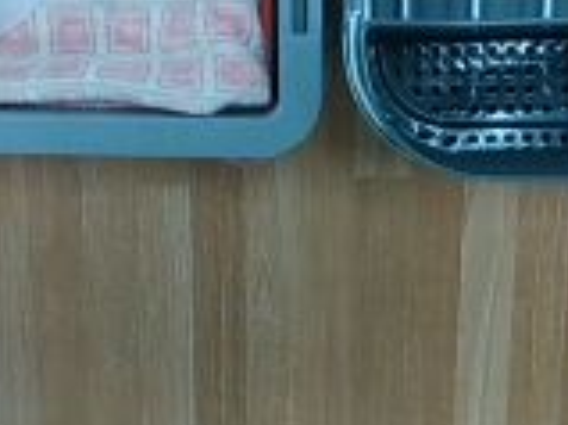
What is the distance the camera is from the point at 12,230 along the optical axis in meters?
0.552

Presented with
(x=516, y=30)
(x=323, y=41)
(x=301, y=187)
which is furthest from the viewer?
(x=301, y=187)

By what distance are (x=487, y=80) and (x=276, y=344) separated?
172 mm

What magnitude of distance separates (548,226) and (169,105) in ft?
0.707

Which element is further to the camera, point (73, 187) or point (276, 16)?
point (73, 187)

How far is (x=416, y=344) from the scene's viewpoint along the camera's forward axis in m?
0.551

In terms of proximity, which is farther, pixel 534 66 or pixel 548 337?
pixel 548 337

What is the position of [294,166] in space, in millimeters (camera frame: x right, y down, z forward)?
(5, -23, 533)

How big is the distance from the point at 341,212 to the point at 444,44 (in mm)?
98

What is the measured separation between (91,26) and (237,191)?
0.134m

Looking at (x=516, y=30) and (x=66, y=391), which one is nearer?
(x=516, y=30)

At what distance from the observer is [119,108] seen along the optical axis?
424 millimetres

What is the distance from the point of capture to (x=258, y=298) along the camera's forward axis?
0.551 meters

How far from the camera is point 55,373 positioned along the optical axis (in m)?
0.569

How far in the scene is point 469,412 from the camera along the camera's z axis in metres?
0.558

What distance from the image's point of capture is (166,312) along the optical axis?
1.826ft

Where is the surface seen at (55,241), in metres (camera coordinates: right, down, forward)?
(-0.113, 0.014, 0.552)

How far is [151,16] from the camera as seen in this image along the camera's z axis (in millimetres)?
426

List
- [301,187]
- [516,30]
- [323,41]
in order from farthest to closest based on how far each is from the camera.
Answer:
1. [301,187]
2. [516,30]
3. [323,41]

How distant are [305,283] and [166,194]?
8.2cm

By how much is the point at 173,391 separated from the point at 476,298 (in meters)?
0.164

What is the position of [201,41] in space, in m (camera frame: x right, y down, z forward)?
(-0.031, -0.064, 0.414)

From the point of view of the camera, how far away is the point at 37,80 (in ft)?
1.372
